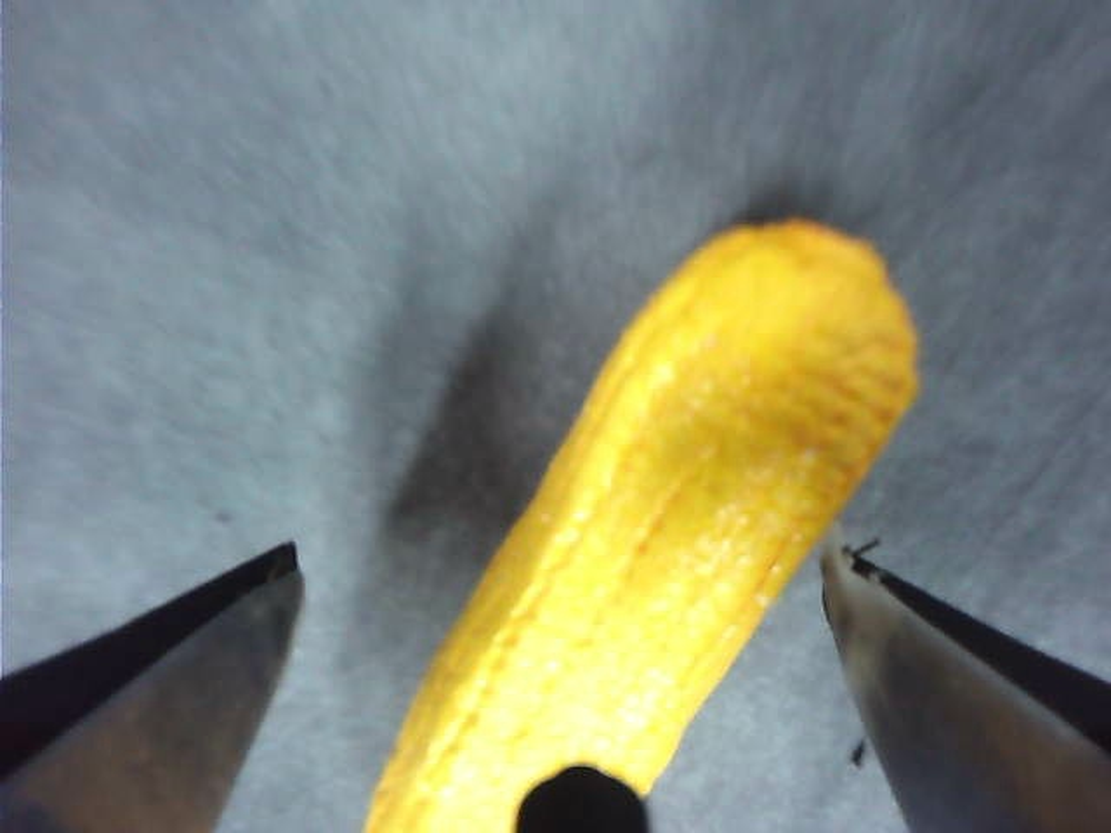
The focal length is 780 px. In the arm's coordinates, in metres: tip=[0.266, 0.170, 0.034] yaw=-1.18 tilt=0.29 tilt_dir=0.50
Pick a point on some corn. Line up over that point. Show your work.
Corn: at (669, 556)
Spot straight below the gripper: (575, 601)
Gap right in the image ≈ 0.014 m
Gap up in the image ≈ 0.010 m
Image right, in the arm's axes = (cos(yaw), sin(yaw)) = (cos(-1.18), sin(-1.18)) = (0.381, -0.925)
Image up, in the arm's axes = (-sin(yaw), cos(yaw)) = (0.925, 0.381)
Move = gap right · image right + gap up · image up = 0.014 · (0.381, -0.925) + 0.010 · (0.925, 0.381) = (0.015, -0.009) m
Target = tip + move = (0.266, 0.170) + (0.015, -0.009) = (0.281, 0.161) m
Distance to move = √(0.015² + (-0.009)²) = 0.017 m
Lined up before moving (within 0.02 m)? 0.017 < 0.02, so yes
